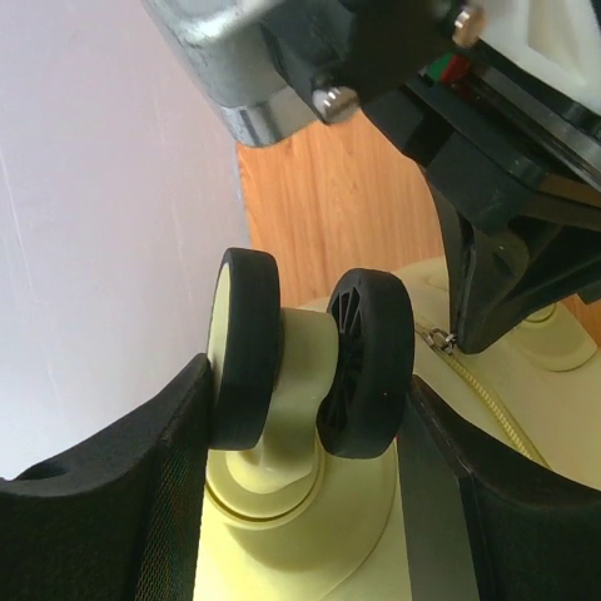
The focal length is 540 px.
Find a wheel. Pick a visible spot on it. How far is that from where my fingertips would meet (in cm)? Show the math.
Where the fingertips would meet: pixel (318, 373), depth ≈ 14.9 cm
Wheel: pixel (361, 410), depth ≈ 13.3 cm
Ahead = object depth - fingertip depth = 13.3 - 14.9 = -1.6 cm
Right of the fingertips ≈ 1.0 cm
Down from the fingertips ≈ 0.7 cm
Distance = √(ahead² + right² + down²) = √((-1.6)² + 1.0² + 0.7²) = 2.0 cm
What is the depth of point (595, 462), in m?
0.23
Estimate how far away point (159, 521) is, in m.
0.08
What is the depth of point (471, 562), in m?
0.07
